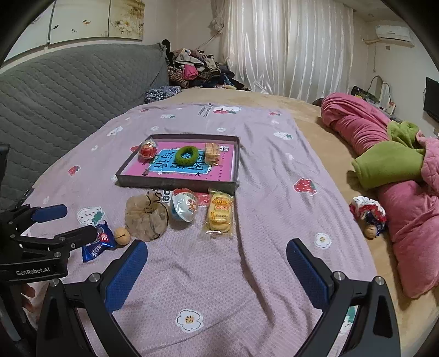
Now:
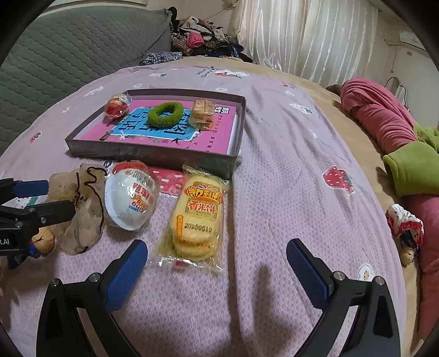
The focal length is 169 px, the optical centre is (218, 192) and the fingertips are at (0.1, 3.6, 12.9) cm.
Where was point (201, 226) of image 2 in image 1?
[222, 215]
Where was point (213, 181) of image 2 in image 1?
[225, 196]
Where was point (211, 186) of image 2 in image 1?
[224, 198]
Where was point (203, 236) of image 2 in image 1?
[224, 219]
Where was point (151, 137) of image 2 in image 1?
[180, 172]
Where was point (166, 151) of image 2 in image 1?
[194, 182]
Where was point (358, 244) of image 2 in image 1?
[316, 222]
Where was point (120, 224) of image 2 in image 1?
[184, 219]
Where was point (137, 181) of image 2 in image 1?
[190, 198]
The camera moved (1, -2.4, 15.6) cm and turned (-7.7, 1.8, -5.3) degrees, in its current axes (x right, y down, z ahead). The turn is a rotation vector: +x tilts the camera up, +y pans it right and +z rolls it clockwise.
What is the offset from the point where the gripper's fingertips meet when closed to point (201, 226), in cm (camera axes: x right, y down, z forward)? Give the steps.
Match in image 1: (222, 215)
Lens distortion: small
Corrected for the turn = (222, 215) rotated by (7.7, -1.8, 5.3) degrees = (216, 192)
Disparity in y = 192 - 226 = -34 px
Pixels from centre = 192 - 192 = 0 px
Depth = (focal length * move down - pixels from centre * move ahead) / disparity = (169 * (-2.4) - 0 * 15.6) / (-34) = (-405.6 - 0) / (-34) = -405.6 / (-34) = 11.9 cm
Right of the camera = (x - centre x) * depth / focal length = (201 - 218) * 11.9 / 169 = -1.2 cm
Down from the camera = (y - centre y) * depth / focal length = (226 - 192) * 11.9 / 169 = 2.4 cm
From the fingertips = (right, down, depth) - fingertips = (-1.2, 2.4, 11.9) - (0.1, 3.6, 12.9) = (-1.3, -1.2, -1.0) cm
Between the fingers? maybe
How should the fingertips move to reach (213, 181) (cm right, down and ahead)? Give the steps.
Match in image 1: (225, 196)
Lens distortion: small
Corrected for the turn = (225, 196) rotated by (7.7, -1.8, 5.3) degrees = (220, 174)
Disparity in x = 220 - 213 = 7 px, too small to triangulate
Estimated depth ≈ 16.6 cm
Right of the camera = (x - centre x) * depth / focal length = (213 - 218) * 16.6 / 169 = -0.5 cm
Down from the camera = (y - centre y) * depth / focal length = (181 - 192) * 16.6 / 169 = -1.1 cm
From the fingertips = (right, down, depth) - fingertips = (-0.5, -1.1, 16.6) - (0.1, 3.6, 12.9) = (-0.6, -4.7, 3.7) cm
Between the fingers? no
